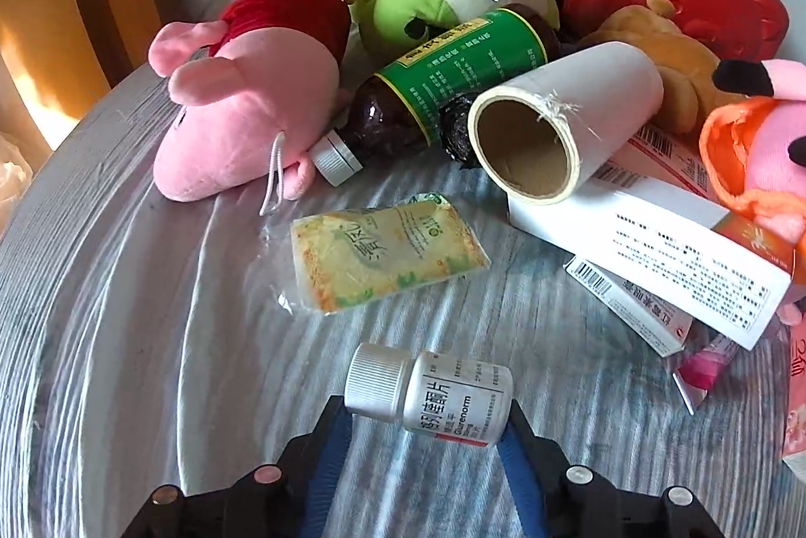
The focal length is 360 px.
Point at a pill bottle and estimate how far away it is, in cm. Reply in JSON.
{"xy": [448, 398], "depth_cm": 10.1}
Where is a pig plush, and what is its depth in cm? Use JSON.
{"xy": [263, 95], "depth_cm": 12.4}
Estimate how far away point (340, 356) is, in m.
0.146
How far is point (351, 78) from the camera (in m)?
0.200
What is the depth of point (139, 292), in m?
0.145
